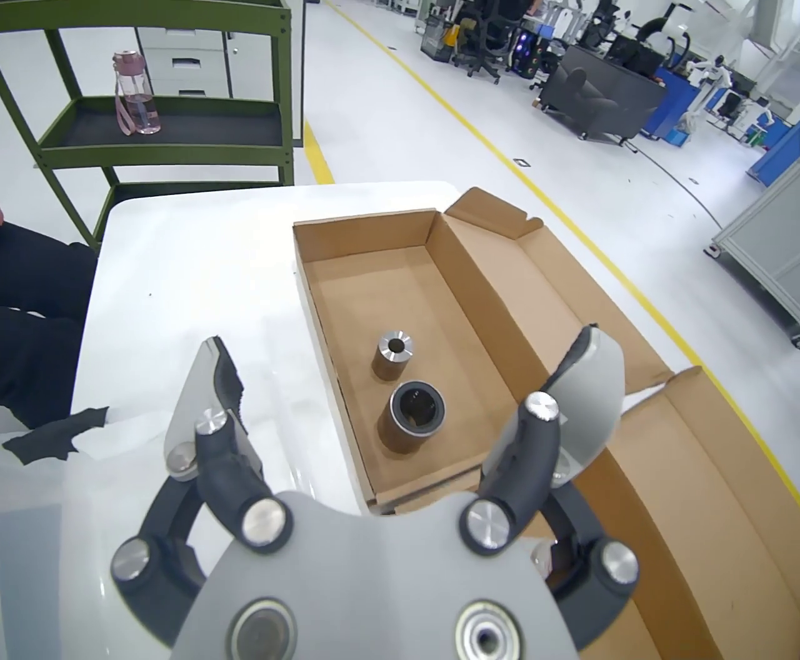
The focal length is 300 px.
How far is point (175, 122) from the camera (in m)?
0.908
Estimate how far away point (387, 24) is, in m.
4.122
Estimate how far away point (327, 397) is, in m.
0.325
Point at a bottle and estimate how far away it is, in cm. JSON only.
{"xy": [137, 115], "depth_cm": 83.6}
